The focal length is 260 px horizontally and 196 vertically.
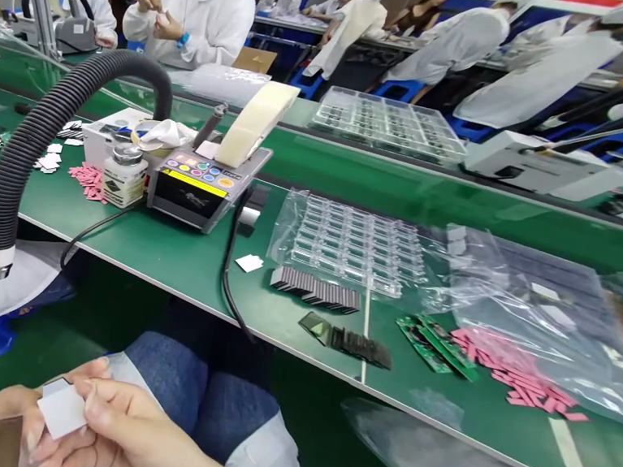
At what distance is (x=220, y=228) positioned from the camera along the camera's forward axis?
0.410 metres

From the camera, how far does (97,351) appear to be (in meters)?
0.703

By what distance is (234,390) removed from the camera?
18.17 inches

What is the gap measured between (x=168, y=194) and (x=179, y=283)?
0.159 m

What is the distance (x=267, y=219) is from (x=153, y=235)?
7.80 inches

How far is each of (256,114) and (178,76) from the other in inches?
34.40

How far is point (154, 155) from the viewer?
0.308 metres

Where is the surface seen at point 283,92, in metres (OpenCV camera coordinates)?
(-0.017, -0.180, 0.271)

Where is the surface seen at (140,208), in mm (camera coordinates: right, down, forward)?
(-225, -47, 342)

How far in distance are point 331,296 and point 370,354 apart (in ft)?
0.286

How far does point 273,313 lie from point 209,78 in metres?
0.845

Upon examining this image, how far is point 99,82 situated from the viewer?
156 millimetres

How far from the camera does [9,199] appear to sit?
115mm

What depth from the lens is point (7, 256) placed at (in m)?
0.141

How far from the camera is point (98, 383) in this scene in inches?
6.33

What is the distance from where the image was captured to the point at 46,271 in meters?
0.328

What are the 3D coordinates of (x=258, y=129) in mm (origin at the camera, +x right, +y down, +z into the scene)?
(-39, -134, 264)
